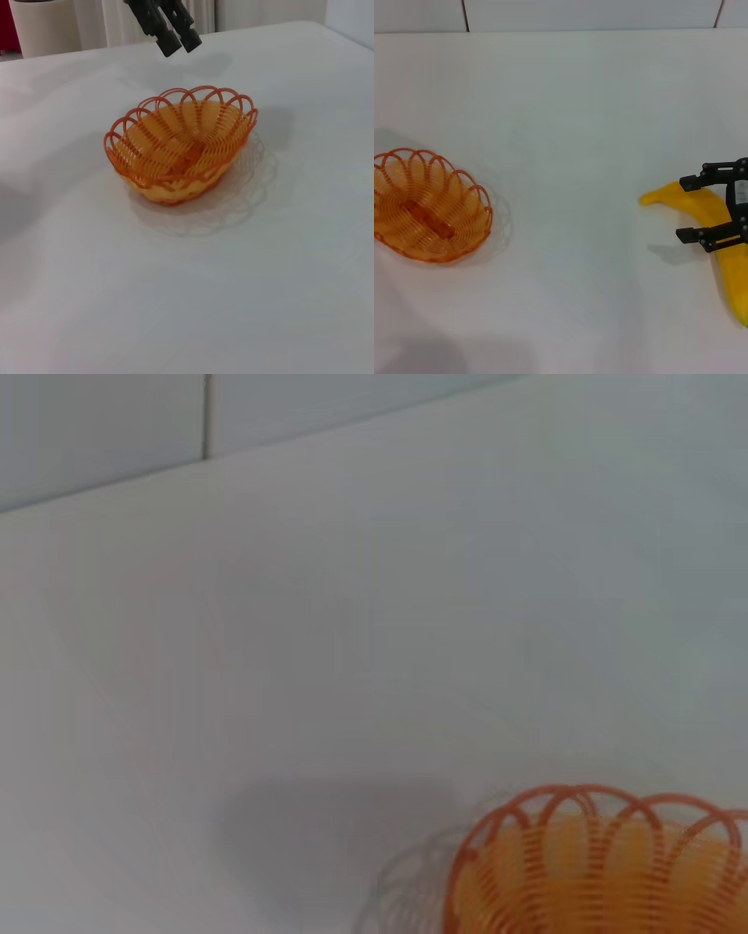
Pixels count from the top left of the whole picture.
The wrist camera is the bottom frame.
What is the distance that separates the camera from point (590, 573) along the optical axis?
1.519 ft

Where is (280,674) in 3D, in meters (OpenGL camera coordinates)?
(-0.044, -0.009, -0.369)

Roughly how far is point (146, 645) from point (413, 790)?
0.15 meters

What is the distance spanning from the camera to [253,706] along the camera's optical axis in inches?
13.89

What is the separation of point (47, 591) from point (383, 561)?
0.19m

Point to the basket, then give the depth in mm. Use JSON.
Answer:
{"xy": [608, 863], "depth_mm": 319}

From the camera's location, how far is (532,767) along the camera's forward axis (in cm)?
35.9

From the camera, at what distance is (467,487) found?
19.54 inches

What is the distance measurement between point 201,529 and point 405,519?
0.427 feet

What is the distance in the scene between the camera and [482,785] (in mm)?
347

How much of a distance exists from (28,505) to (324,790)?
0.802 ft

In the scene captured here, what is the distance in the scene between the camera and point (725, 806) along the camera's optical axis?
0.36m

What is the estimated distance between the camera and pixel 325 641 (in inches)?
15.27

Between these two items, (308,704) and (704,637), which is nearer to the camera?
(308,704)

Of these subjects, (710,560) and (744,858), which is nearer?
(744,858)

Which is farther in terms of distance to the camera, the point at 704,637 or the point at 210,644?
the point at 704,637

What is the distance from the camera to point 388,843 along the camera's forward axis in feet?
1.05

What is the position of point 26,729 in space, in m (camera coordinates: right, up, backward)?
(-0.152, -0.033, -0.324)
